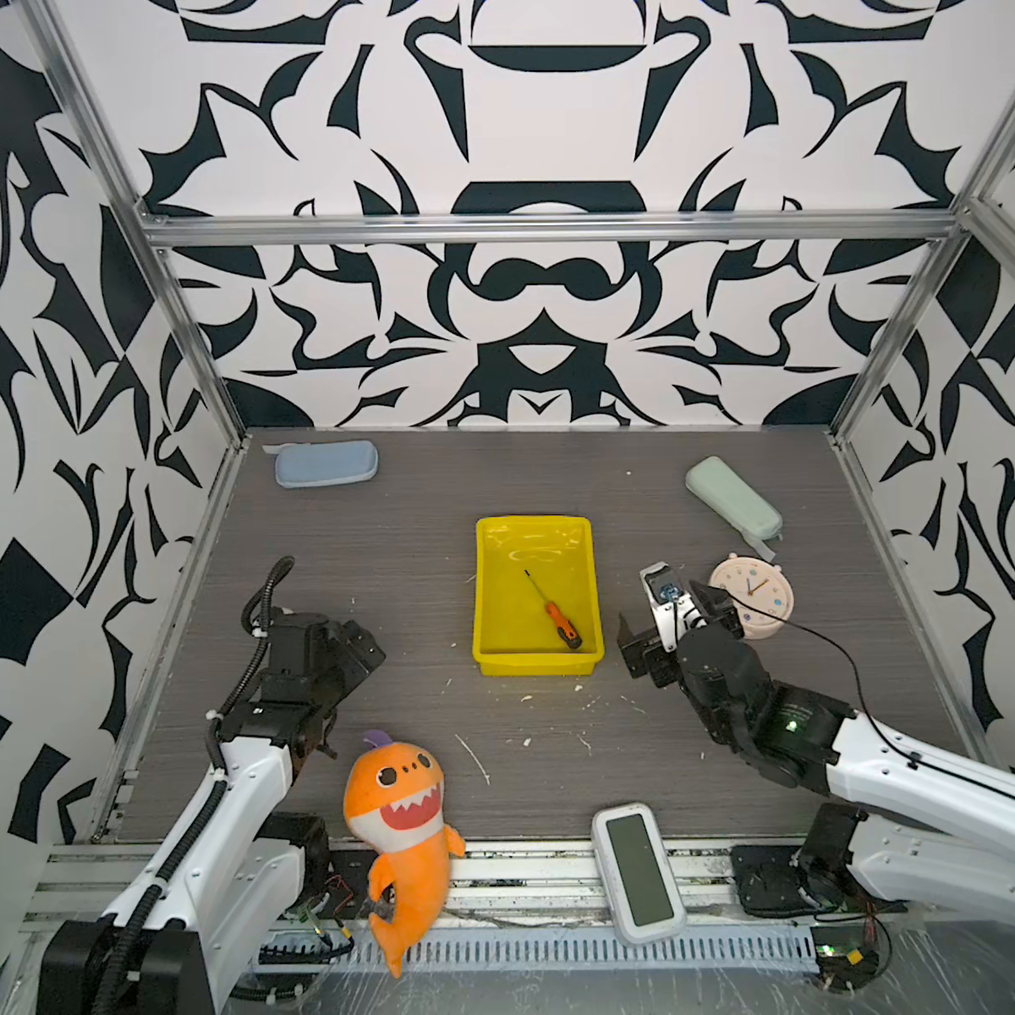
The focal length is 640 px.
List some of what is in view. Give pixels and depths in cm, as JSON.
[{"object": "orange shark plush toy", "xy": [393, 792], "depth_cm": 74.5}]
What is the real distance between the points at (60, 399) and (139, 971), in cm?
67.5
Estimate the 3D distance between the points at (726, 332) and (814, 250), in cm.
18.4
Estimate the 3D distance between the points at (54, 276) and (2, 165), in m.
0.12
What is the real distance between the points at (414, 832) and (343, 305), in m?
0.80
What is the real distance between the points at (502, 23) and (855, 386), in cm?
85.9
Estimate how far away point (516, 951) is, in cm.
71.3
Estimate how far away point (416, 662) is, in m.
0.95
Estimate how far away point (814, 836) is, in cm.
69.0
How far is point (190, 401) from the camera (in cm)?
114.3
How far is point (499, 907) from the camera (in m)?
0.74
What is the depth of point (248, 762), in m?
0.56
